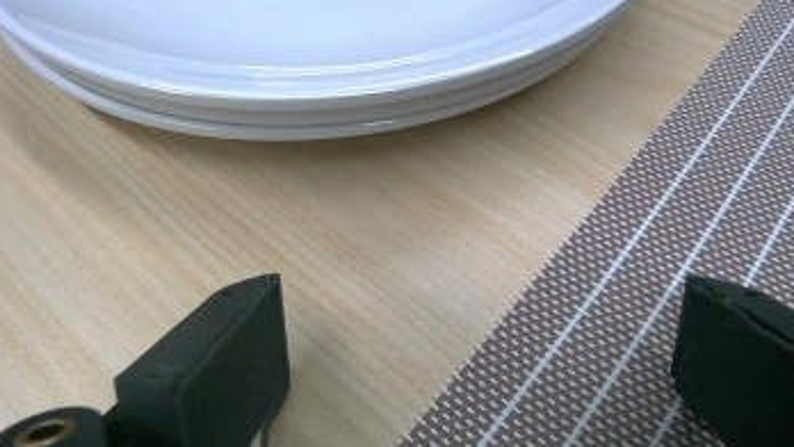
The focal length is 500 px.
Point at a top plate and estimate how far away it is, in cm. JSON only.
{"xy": [240, 51], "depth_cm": 14.3}
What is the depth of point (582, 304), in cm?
10.9
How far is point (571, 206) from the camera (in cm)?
12.2
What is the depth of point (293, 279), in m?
0.112
